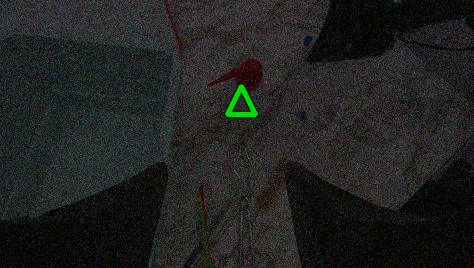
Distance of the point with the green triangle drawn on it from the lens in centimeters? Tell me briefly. Approximately 34.3 cm.
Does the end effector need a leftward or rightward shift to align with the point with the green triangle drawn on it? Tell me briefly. right
